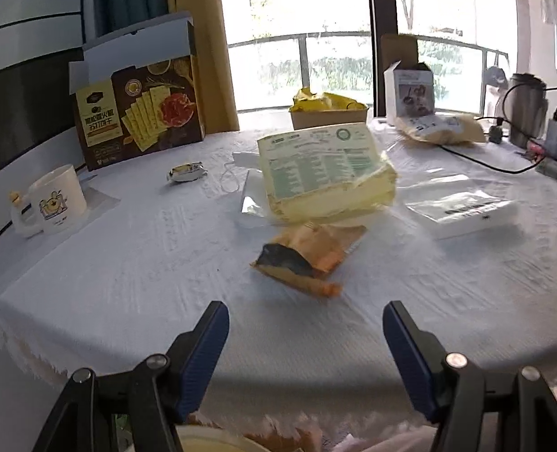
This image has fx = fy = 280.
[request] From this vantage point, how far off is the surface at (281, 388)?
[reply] roughly 14.4 cm
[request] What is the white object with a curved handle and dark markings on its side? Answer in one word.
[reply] Mug
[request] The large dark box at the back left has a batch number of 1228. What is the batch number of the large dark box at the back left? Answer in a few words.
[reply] 1228
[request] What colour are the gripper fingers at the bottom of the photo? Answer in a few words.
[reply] Black
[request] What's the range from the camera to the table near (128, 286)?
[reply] roughly 23.0 cm
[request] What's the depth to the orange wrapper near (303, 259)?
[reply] roughly 18.3 cm
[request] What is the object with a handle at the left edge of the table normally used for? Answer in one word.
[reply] Drinking
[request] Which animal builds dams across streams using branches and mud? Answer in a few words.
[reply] The beaver
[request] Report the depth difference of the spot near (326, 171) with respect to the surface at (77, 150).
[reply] roughly -39.2 cm
